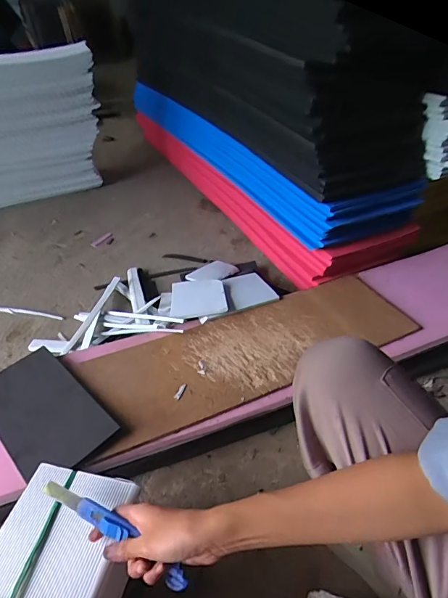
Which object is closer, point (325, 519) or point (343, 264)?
point (325, 519)

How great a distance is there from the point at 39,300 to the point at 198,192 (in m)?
0.76

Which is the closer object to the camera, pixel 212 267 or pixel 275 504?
pixel 275 504

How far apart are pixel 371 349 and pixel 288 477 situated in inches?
15.23

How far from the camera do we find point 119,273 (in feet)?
3.78

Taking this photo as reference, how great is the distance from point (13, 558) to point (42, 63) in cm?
131.1

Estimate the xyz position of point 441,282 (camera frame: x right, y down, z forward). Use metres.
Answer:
(0.531, -0.040, 0.980)

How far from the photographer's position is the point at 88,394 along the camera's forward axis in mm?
712

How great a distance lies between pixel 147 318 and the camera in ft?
3.01

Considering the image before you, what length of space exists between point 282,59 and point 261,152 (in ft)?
0.77

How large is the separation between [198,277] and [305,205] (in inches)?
12.92

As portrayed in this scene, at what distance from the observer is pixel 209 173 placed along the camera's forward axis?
4.540ft

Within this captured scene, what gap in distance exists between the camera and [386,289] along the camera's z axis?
3.142 ft

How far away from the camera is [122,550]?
0.38 meters

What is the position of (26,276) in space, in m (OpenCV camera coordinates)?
(-0.563, -0.065, 1.148)

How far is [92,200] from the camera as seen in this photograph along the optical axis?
56.14 inches

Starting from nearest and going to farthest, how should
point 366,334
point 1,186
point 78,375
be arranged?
1. point 78,375
2. point 366,334
3. point 1,186

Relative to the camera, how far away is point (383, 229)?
3.274 ft

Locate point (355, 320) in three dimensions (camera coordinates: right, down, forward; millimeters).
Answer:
(281, 46, 858)

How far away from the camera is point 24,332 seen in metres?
0.99

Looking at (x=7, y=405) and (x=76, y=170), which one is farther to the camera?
(x=76, y=170)

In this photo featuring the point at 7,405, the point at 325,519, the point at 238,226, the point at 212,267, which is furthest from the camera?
the point at 238,226

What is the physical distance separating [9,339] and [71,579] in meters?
0.69
